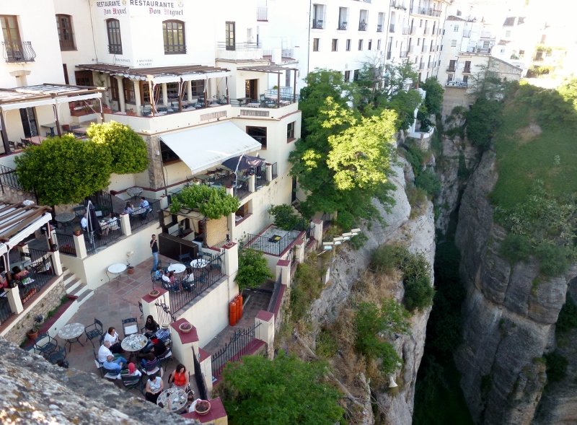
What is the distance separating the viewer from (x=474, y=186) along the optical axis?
43.5m

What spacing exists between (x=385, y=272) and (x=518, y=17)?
56.9 m

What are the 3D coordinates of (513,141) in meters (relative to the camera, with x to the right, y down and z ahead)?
(22.66, -7.11, 40.50)

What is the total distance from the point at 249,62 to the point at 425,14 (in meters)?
33.5

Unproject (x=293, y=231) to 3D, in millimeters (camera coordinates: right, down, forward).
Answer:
(257, 1068, 22094)

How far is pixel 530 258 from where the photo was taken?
32.8 m

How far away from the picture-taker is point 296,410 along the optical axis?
1103 centimetres

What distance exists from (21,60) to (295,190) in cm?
1666

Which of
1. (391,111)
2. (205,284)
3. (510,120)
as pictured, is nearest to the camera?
(205,284)

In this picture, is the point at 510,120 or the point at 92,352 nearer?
the point at 92,352

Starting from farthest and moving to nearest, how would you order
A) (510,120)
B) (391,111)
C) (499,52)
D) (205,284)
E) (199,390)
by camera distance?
(499,52)
(510,120)
(391,111)
(205,284)
(199,390)

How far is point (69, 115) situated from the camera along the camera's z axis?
21375 mm

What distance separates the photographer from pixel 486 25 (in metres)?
59.5

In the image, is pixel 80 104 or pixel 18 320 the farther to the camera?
pixel 80 104

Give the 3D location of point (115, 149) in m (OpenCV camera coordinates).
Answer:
(-7.41, -2.69, 17.28)

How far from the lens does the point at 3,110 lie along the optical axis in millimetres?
15258

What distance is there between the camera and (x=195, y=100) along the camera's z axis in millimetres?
24328

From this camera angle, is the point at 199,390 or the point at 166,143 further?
the point at 166,143

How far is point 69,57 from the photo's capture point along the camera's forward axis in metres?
22.2

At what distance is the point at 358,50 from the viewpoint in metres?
37.1

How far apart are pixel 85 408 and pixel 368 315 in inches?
684

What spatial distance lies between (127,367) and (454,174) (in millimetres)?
43609

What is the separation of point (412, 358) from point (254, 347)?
14.9m
